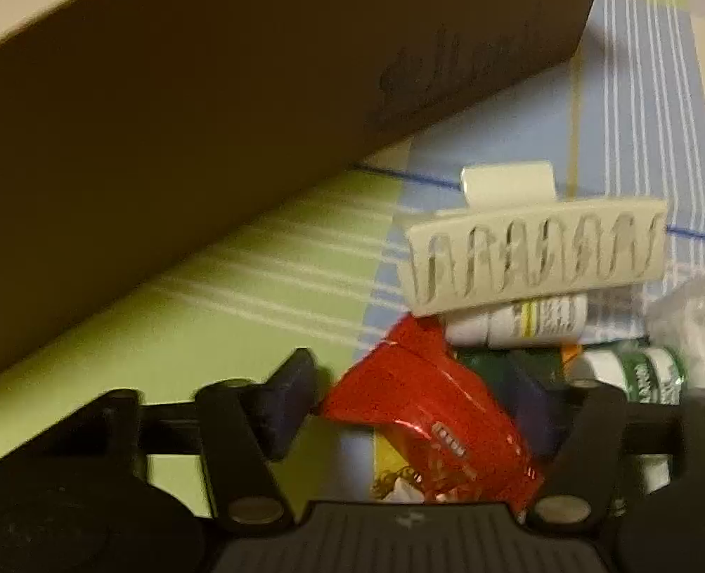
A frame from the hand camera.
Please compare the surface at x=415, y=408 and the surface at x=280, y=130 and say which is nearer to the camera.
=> That's the surface at x=415, y=408.
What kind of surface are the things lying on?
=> A green and blue striped cloth.
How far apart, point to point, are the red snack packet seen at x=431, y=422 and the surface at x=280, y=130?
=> I'd say 10 centimeters.
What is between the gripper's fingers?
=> A shiny red packet.
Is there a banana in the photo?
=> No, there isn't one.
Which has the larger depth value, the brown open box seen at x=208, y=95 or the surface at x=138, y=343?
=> The surface at x=138, y=343 is further.
